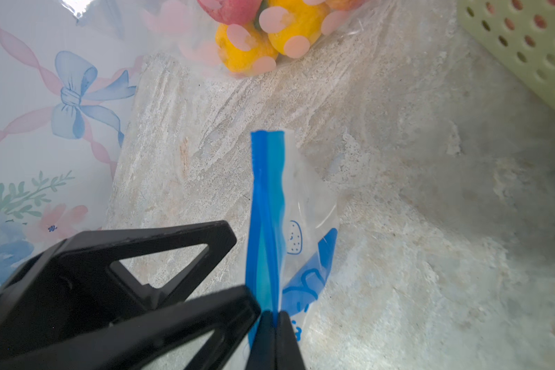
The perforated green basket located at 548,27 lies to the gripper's right.
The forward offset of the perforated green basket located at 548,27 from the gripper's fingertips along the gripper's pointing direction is 2.8 in.
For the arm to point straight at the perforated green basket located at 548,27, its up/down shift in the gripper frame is 4.0 in up.
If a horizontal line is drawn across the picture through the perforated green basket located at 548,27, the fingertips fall below it.
